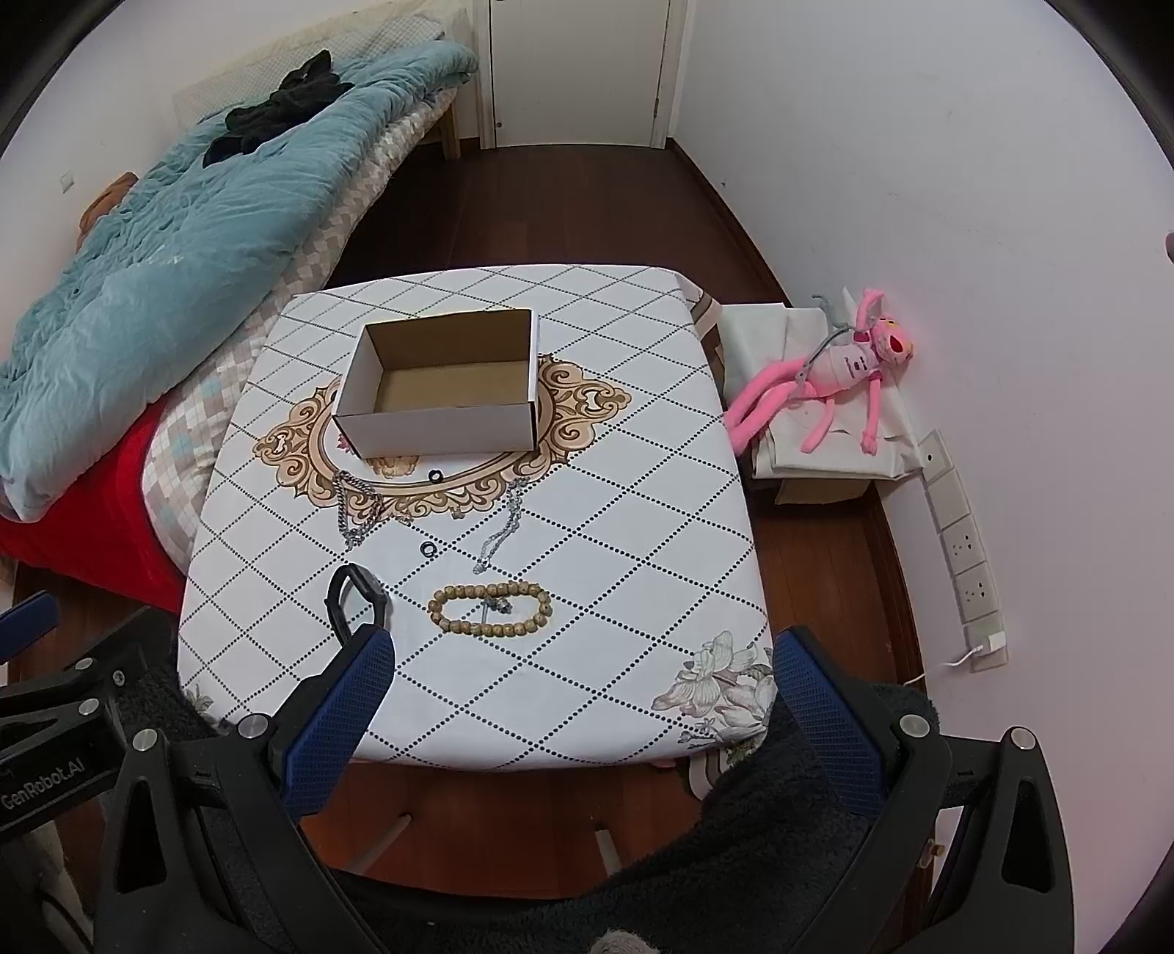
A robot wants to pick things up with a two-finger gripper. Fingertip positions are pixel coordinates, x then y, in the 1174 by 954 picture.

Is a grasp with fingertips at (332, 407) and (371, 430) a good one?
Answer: No

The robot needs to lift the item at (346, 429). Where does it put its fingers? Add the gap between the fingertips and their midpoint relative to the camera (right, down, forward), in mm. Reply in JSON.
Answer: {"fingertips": [[511, 373], [558, 364]], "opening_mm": 44, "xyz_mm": [-44, -119, 402]}

